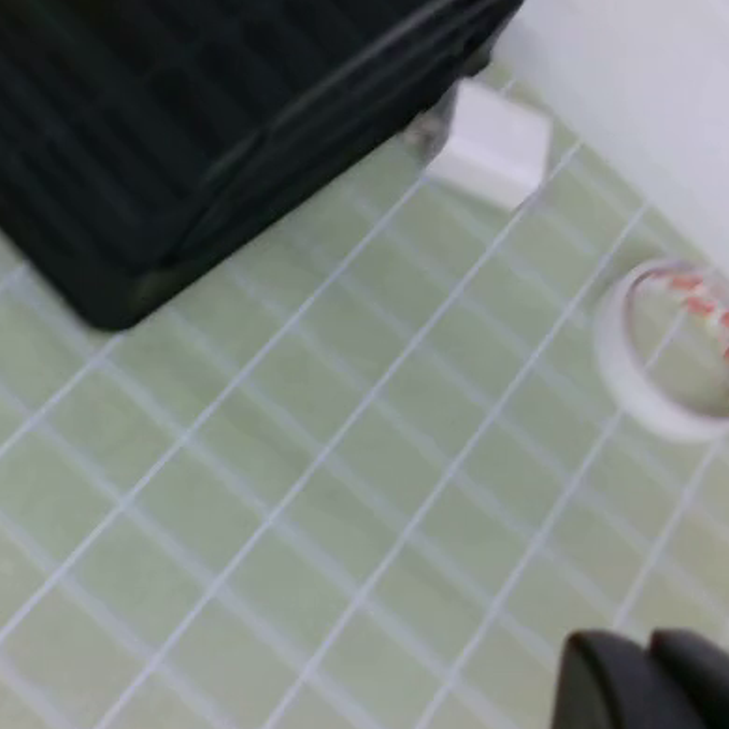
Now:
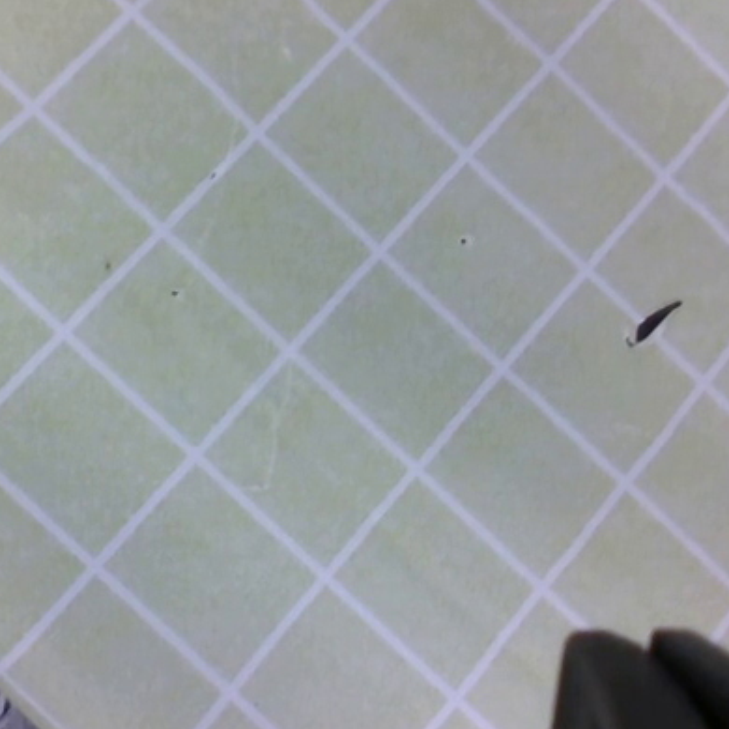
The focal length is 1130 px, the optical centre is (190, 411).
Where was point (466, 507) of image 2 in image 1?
out of view
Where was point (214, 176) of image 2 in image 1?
out of view
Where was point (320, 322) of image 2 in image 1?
out of view
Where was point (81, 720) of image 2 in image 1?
out of view
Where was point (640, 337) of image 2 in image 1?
out of view
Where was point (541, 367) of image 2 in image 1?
out of view
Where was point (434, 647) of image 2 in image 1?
out of view
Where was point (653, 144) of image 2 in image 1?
[236, 727]
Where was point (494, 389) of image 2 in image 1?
out of view
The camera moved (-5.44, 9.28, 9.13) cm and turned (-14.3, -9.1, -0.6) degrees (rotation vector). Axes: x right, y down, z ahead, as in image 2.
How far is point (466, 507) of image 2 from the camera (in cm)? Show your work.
Same point in image 1: out of view, so can't triangulate
Depth by eye: about 32.3 cm
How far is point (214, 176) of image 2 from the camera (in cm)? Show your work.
Same point in image 1: out of view, so can't triangulate
Depth by eye: about 32.0 cm
